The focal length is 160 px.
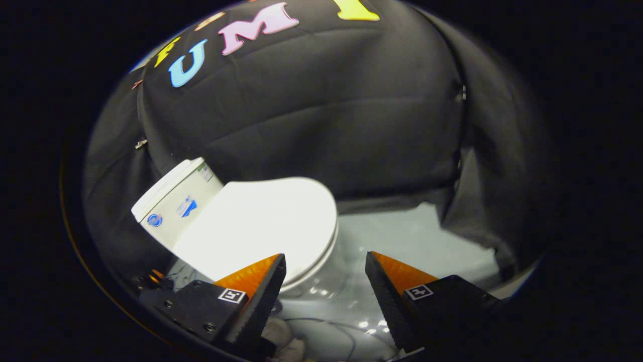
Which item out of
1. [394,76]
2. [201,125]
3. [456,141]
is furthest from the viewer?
[201,125]

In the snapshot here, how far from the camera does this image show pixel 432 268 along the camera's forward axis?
0.41 m

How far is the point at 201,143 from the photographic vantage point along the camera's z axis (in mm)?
666

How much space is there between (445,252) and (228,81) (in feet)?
3.75

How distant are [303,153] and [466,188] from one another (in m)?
0.64

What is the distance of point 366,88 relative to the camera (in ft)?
1.44

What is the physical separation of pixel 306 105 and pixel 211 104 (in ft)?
1.53

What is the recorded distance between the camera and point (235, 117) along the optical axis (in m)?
0.57

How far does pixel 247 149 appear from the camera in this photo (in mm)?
666

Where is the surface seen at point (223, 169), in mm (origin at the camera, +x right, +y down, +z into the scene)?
(-548, -114, 766)

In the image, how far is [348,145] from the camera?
0.60m

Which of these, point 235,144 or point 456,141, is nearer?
point 456,141

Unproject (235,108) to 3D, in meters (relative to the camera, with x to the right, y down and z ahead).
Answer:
(-0.377, -0.380, 0.540)

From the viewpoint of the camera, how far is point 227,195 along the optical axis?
1.513 feet

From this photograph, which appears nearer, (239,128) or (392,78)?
(392,78)

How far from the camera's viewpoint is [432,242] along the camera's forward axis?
0.49 meters

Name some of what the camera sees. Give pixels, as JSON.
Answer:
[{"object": "boxy white ceramic cistern", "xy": [175, 201]}]

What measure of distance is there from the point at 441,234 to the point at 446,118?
0.51 meters
